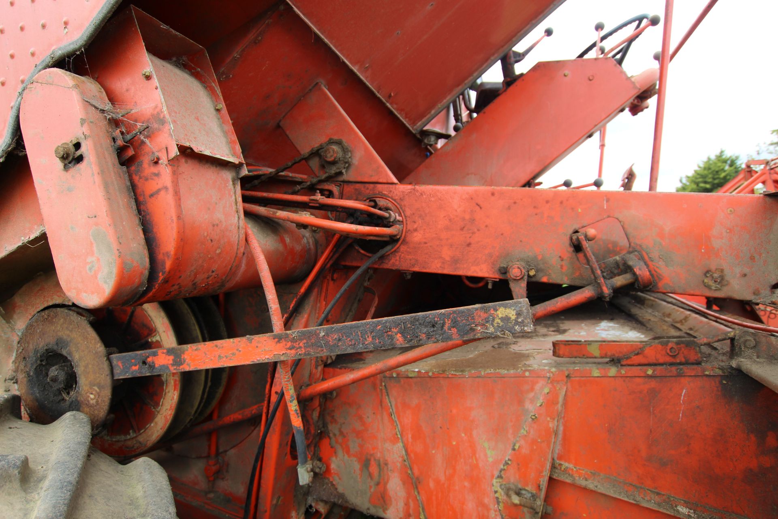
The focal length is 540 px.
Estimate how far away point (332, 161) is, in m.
1.530
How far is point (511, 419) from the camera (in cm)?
129.4
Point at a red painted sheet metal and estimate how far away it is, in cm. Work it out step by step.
Position in the image: (175, 153)
Edges: (137, 10), (210, 292)
Apparent size = sqrt((210 - 137)^2 + (292 - 10)^2) = 291 px
Actual size: about 57.7 cm
Depth = focal length * actual size / apparent size = 540 * 57.7 / 291 = 107.1 cm
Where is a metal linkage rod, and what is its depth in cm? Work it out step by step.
Position in the image: (409, 358)
Edges: (182, 439), (633, 277)
Apparent size = sqrt((633 - 182)^2 + (439 - 277)^2) = 479 px
Actual size: about 112.0 cm
Depth = focal length * actual size / apparent size = 540 * 112.0 / 479 = 126.3 cm
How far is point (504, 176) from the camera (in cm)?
186.7
